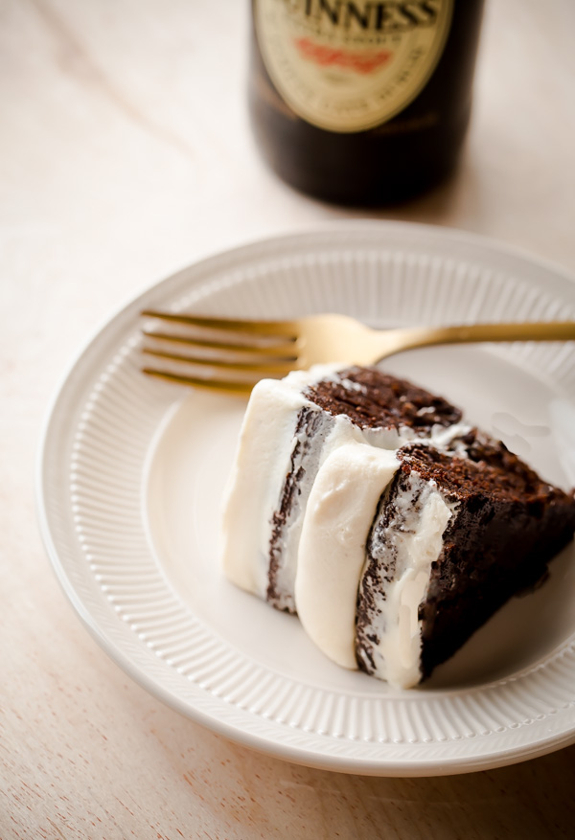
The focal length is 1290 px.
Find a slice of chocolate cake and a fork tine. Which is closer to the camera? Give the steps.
Slice of chocolate cake: pixel (300, 454), depth ≈ 30.3 cm
Fork tine: pixel (229, 323), depth ≈ 35.5 cm
Compare the depths: 30.3 < 35.5
Closer: slice of chocolate cake
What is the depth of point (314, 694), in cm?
29.0
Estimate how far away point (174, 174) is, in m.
0.444
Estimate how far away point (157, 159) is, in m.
0.449
